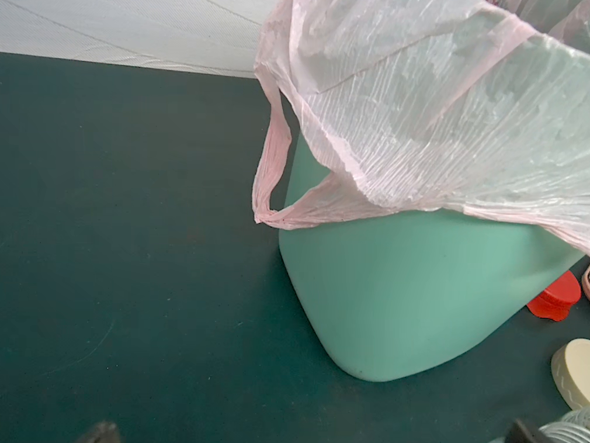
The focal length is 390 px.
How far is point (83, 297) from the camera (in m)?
0.30
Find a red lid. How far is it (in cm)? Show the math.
Location: (553, 304)
Opposite edges: (539, 316), (578, 283)
Size in the image = sqrt((578 - 539)^2 + (316 - 283)^2) = 51 px
Physical size: about 5.7 cm
Distance = focal length * physical size / size in the image = 390 * 5.7 / 51 = 43.6 cm
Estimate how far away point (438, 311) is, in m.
0.24
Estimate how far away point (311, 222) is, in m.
0.25
